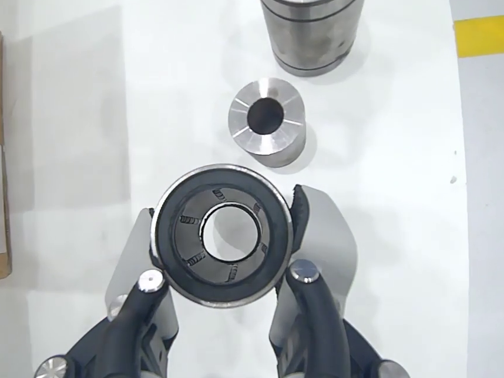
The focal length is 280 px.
I need the width of the bearing located at (170, 235).
A. 0.048 m
B. 0.074 m
C. 0.032 m
D. 0.113 m
-> A
Compute the depth of the bearing located at (170, 235) in camera coordinates.
A. 0.100 m
B. 0.157 m
C. 0.244 m
-> A
